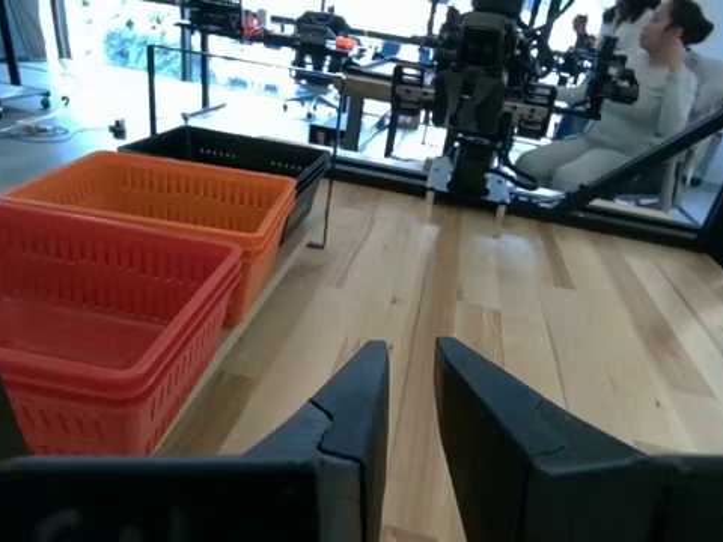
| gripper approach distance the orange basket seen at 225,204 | 27cm |
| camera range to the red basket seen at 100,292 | 29cm |
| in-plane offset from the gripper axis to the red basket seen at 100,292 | 17cm left, 5cm down |
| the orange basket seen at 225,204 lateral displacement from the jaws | 12cm left |
